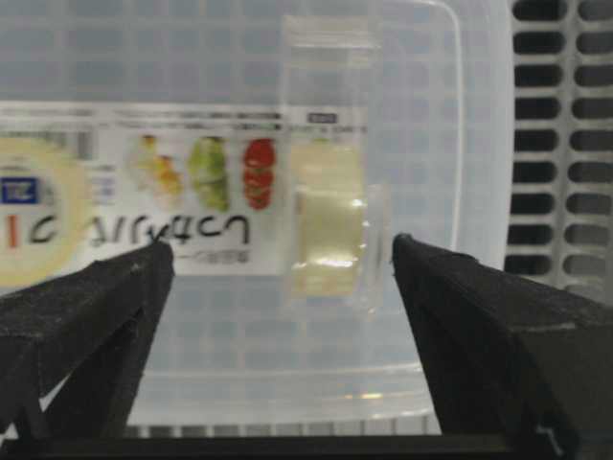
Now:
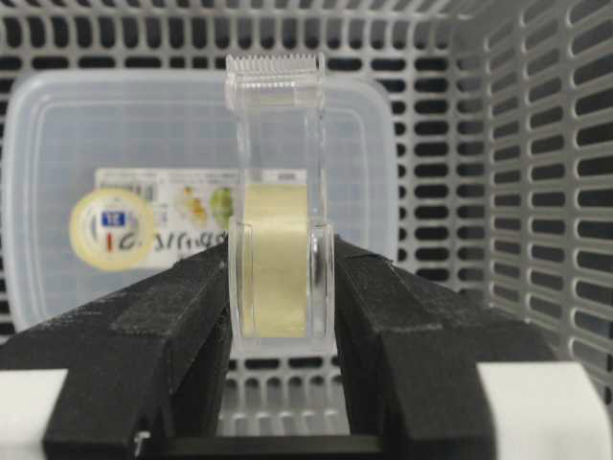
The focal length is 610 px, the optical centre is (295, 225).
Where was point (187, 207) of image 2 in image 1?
[147, 171]
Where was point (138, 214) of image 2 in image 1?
[61, 183]
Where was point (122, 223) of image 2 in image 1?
[33, 199]
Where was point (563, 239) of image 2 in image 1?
out of view
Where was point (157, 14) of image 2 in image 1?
out of view
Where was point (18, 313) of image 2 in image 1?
out of view
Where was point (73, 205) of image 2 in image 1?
out of view
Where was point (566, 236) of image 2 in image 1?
out of view
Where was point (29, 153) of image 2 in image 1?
out of view
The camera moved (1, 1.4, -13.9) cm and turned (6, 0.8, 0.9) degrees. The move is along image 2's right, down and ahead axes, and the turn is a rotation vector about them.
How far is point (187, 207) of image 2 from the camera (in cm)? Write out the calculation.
In image 1: (147, 171)
Lens distortion: small
Corrected for the turn = (147, 171) rotated by (-6, -0.8, -0.9) degrees = (138, 237)
Disparity in x = 138 - 187 = -49 px
Pixels from centre = 138 - 295 = -157 px
Depth = (focal length * move right - pixels from centre * move ahead) / disparity = (610 * 1 - (-157) * (-13.9)) / (-49) = (610 - 2182.3) / (-49) = -1572.3 / (-49) = 32.1 cm
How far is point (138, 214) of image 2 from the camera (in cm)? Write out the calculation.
In image 1: (61, 183)
Lens distortion: small
Corrected for the turn = (61, 183) rotated by (-6, -0.8, -0.9) degrees = (51, 251)
Disparity in x = 51 - 138 = -87 px
Pixels from centre = 51 - 295 = -244 px
Depth = (focal length * move right - pixels from centre * move ahead) / disparity = (610 * 1 - (-244) * (-13.9)) / (-87) = (610 - 3391.6) / (-87) = -2781.6 / (-87) = 32.0 cm
